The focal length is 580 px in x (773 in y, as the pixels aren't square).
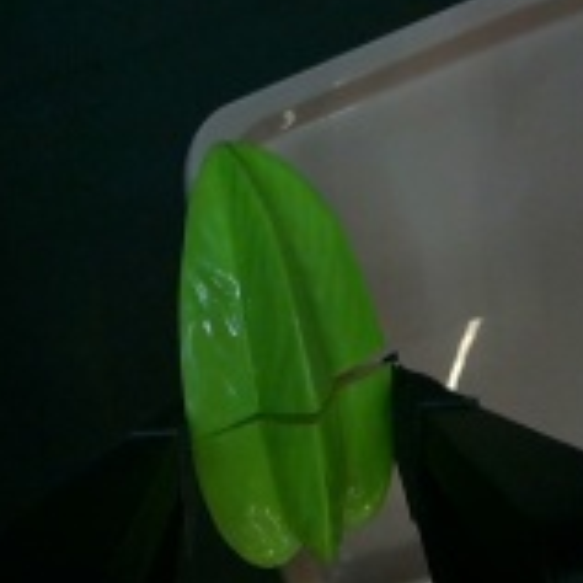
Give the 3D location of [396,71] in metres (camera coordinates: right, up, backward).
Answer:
(0.033, 0.052, -0.185)

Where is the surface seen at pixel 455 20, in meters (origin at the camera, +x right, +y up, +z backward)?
(0.051, 0.063, -0.181)

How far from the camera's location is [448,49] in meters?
0.185

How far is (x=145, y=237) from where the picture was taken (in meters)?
0.192

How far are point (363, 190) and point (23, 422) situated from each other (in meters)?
0.135

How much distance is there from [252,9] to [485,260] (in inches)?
3.85

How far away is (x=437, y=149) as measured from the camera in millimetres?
190

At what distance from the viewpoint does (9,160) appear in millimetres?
188

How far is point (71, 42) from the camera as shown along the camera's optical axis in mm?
181

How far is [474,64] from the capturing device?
18.7cm

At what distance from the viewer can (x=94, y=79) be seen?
183mm

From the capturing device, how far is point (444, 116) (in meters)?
0.189

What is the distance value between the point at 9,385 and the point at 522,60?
0.193 metres

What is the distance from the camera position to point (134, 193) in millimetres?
189

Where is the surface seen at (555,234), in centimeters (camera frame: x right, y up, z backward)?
(8.8, 1.4, -19.5)

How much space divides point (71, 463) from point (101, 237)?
0.211ft

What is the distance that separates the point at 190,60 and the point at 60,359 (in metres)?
0.089

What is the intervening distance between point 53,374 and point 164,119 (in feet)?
0.255
